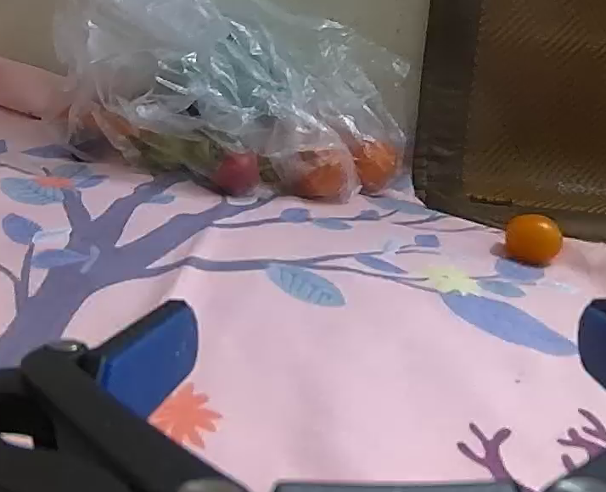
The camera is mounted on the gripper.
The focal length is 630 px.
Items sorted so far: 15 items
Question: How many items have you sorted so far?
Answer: 15 items

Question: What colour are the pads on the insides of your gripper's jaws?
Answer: The pads on my gripper's jaws are blue.

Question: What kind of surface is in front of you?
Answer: It is a pink cloth-like surface printed with branches, leaves and flowers.

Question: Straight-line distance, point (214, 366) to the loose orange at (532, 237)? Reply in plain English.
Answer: Estimated: 20.6 centimetres.

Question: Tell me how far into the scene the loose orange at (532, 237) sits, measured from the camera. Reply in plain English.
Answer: That's 34.2 centimetres.

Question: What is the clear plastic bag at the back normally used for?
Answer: A clear plastic bag is normally used for holding and carrying things such as groceries.

